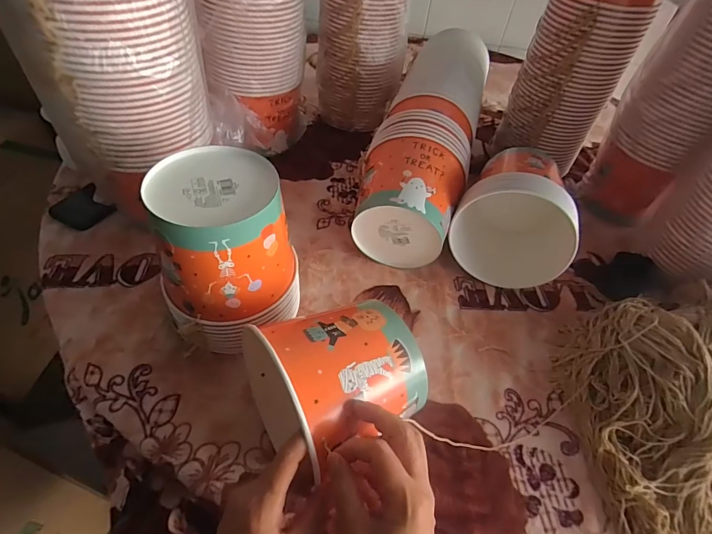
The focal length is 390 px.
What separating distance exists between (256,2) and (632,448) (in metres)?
0.733

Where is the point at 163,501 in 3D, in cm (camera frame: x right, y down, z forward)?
(-23.1, 28.1, 46.8)

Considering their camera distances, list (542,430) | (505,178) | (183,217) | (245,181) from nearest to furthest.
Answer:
(183,217)
(245,181)
(542,430)
(505,178)

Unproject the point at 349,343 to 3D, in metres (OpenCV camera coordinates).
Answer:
(-0.006, 0.069, 0.352)

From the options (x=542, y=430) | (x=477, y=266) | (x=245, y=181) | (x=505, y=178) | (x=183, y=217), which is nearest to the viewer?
(x=183, y=217)

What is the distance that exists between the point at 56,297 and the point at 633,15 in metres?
0.915

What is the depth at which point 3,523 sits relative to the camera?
0.642 metres

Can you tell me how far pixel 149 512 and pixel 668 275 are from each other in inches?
30.44

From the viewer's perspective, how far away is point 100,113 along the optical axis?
0.435 meters

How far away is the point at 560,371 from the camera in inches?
19.74

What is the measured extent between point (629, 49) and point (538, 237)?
1.085 feet

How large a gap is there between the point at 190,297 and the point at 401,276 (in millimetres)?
304

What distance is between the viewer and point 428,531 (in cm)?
27.5

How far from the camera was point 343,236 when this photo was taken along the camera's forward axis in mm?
639

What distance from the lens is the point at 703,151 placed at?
542 millimetres

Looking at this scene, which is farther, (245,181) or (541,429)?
(541,429)

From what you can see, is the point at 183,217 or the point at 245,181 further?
the point at 245,181

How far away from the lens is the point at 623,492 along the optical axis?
0.406m

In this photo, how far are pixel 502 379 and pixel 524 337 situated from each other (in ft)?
0.264

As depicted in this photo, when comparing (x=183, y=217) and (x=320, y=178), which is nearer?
(x=183, y=217)

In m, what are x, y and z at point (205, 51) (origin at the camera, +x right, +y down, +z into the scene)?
(-0.231, -0.331, 0.600)

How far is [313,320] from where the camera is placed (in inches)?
14.66

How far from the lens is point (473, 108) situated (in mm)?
744
